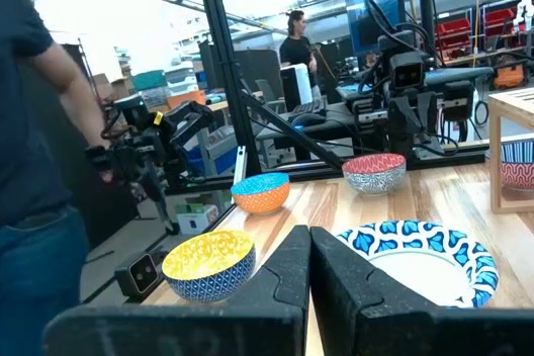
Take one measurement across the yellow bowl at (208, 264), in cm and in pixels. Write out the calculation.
Real span ≈ 10.7 cm
Edge pixels: (167, 282), (253, 253)
Span in pixels = √((253 - 167)² + (282 - 253)²) = 91 px
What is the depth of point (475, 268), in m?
0.337
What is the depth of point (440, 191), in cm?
59.3
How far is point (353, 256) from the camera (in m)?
0.081
